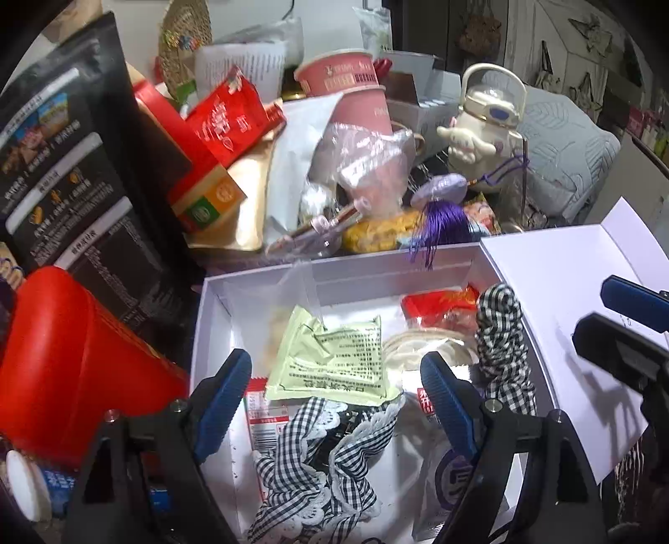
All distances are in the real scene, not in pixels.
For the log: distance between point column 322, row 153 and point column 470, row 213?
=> 164 mm
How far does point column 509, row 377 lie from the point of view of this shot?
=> 109 mm
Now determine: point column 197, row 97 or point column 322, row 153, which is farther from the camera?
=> Point column 197, row 97
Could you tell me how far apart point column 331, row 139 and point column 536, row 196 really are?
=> 214 mm
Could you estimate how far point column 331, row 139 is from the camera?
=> 177 mm
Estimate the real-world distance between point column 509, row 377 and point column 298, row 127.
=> 244 mm
